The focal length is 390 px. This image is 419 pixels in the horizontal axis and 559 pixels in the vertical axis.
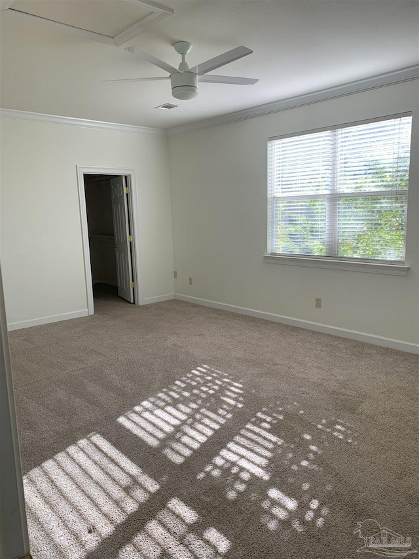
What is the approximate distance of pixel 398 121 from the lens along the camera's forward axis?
3.69m

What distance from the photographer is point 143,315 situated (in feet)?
18.2

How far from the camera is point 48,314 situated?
17.0 feet

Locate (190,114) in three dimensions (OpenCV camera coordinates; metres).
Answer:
(-0.25, -2.11, 5.02)

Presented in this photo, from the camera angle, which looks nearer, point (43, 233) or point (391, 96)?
point (391, 96)

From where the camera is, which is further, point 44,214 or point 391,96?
point 44,214

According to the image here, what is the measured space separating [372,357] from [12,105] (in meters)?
4.63

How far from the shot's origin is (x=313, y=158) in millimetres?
4375

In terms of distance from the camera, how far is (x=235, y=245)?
5.40 m

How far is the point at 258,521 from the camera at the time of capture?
186 cm

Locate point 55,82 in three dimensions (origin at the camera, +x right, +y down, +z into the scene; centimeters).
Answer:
(-140, -180, 359)

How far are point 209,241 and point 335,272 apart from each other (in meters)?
2.05

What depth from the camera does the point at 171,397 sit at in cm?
312

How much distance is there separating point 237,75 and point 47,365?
325 centimetres

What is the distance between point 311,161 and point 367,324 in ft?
6.20

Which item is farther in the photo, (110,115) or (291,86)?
(110,115)

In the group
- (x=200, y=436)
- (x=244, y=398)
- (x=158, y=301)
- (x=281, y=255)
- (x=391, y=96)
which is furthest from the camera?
(x=158, y=301)

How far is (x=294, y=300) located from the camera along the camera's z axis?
4.80 m

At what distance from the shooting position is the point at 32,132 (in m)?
4.78

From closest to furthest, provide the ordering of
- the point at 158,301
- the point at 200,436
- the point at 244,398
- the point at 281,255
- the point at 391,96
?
the point at 200,436 → the point at 244,398 → the point at 391,96 → the point at 281,255 → the point at 158,301

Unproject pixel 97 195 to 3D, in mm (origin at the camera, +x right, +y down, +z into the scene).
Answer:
(-2223, -1659, 7773)

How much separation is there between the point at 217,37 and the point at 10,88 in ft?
7.30

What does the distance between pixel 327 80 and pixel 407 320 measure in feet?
8.05
